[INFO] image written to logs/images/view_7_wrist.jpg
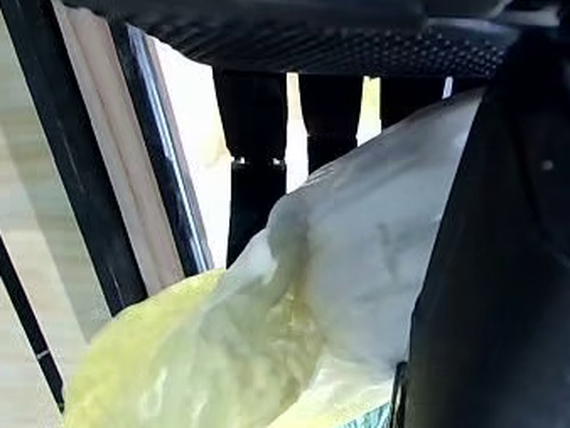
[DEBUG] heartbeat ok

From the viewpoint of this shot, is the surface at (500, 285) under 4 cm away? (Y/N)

N.

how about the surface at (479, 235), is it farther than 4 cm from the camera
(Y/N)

Y.

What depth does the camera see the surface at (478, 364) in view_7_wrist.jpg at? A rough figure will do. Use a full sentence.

Seen from the camera, the surface at (478, 364) in view_7_wrist.jpg lies at a depth of 6 cm.

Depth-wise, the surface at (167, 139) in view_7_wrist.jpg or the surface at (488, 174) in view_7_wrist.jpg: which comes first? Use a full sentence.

Of the surface at (167, 139) in view_7_wrist.jpg and the surface at (488, 174) in view_7_wrist.jpg, the one in front from the camera's view is the surface at (488, 174) in view_7_wrist.jpg.

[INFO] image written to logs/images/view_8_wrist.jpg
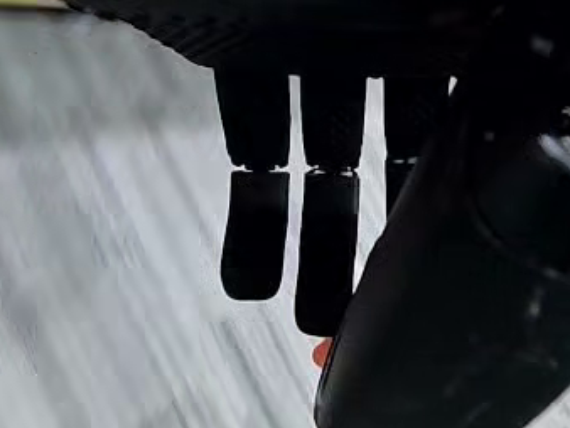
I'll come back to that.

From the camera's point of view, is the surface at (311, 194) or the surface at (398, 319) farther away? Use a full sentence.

Between the surface at (398, 319) and the surface at (311, 194), the greater distance from the camera belongs to the surface at (311, 194).

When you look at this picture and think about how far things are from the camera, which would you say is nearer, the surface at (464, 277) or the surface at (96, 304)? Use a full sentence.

Of the surface at (464, 277) and the surface at (96, 304), nearest the camera position is the surface at (464, 277).

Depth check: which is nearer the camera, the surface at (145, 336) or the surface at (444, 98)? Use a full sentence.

Comparing how far the surface at (145, 336) and the surface at (444, 98) are from the camera, the nearer is the surface at (444, 98).

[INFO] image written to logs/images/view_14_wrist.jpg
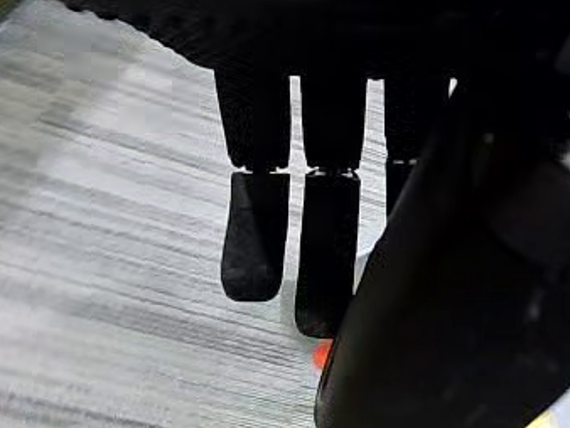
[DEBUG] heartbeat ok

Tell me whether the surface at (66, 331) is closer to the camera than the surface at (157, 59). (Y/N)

Y.

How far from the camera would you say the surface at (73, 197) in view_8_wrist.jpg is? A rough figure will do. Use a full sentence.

In camera coordinates, the surface at (73, 197) in view_8_wrist.jpg has a depth of 78 cm.

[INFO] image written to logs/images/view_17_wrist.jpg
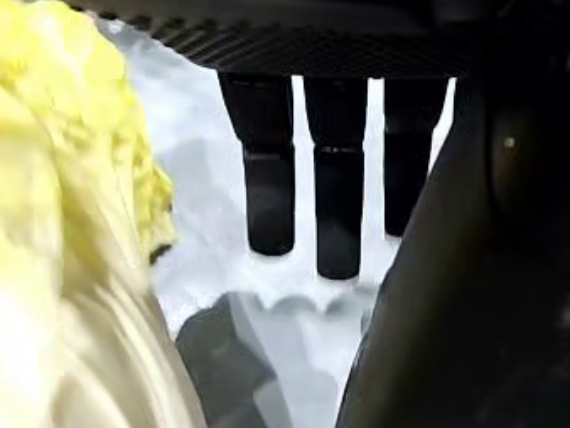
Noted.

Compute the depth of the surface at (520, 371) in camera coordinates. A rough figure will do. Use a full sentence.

Seen from the camera, the surface at (520, 371) lies at a depth of 6 cm.

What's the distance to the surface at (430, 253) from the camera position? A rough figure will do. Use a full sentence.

The range from the camera to the surface at (430, 253) is 6 cm.

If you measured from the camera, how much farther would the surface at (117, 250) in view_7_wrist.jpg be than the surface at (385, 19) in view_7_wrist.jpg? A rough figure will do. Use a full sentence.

The difference in camera distance, the surface at (117, 250) in view_7_wrist.jpg minus the surface at (385, 19) in view_7_wrist.jpg, is 32 cm.

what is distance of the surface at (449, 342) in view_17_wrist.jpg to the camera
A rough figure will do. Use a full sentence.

The z-distance from the camera to the surface at (449, 342) in view_17_wrist.jpg is 6 cm.

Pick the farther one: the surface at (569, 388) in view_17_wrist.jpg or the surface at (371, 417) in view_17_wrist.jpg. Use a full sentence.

When the surface at (569, 388) in view_17_wrist.jpg and the surface at (371, 417) in view_17_wrist.jpg are compared by camera distance, the farther is the surface at (371, 417) in view_17_wrist.jpg.

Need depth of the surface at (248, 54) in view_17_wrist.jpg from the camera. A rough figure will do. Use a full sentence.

The distance from the camera to the surface at (248, 54) in view_17_wrist.jpg is 8 cm.

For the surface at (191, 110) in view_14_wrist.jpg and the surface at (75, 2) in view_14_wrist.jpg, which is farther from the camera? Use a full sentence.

Of the surface at (191, 110) in view_14_wrist.jpg and the surface at (75, 2) in view_14_wrist.jpg, the one with the larger depth is the surface at (191, 110) in view_14_wrist.jpg.

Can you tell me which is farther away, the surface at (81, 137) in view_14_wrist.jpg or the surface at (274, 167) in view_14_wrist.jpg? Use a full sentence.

Ranking the surface at (81, 137) in view_14_wrist.jpg and the surface at (274, 167) in view_14_wrist.jpg by depth, the farther comes out as the surface at (81, 137) in view_14_wrist.jpg.

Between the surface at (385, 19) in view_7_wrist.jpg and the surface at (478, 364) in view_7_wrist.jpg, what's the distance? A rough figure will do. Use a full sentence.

In the real scene, the surface at (385, 19) in view_7_wrist.jpg and the surface at (478, 364) in view_7_wrist.jpg are separated by 5 cm, point to point.

